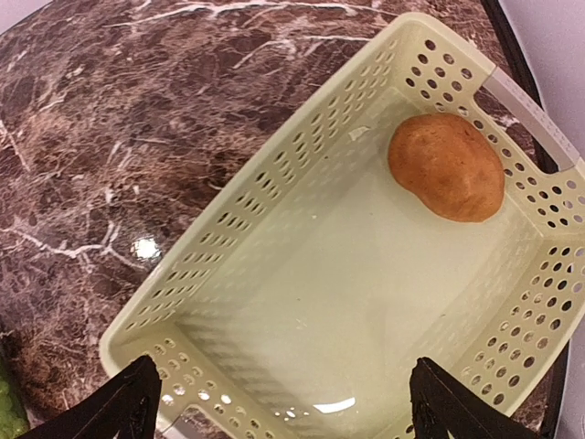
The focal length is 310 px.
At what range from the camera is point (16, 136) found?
27.7 centimetres

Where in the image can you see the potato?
(446, 166)

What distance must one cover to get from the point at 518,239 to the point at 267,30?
0.284 m

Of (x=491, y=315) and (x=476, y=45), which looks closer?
(x=491, y=315)

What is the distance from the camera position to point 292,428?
215mm

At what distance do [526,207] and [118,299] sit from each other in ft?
1.157

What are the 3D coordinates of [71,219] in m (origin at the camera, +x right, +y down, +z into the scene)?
(-0.206, -0.001, 0.256)

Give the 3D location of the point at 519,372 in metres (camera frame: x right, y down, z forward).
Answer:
(0.143, 0.092, 0.137)

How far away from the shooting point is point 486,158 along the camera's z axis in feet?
0.554

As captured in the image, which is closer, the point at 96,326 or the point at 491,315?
the point at 491,315

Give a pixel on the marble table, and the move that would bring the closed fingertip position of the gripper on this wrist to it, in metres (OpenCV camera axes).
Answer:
(147,247), offset (-0.114, -0.029, 0.151)

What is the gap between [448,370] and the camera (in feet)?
0.670

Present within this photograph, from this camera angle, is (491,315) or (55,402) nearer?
(491,315)

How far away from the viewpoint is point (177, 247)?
154 millimetres

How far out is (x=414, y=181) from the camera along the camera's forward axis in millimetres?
193

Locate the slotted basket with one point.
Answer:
(265, 196)

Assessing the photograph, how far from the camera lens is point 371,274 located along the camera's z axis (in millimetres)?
221

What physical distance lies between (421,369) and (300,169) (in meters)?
0.155

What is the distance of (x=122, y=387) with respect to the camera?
0.232ft

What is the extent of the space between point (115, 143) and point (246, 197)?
17.1 cm
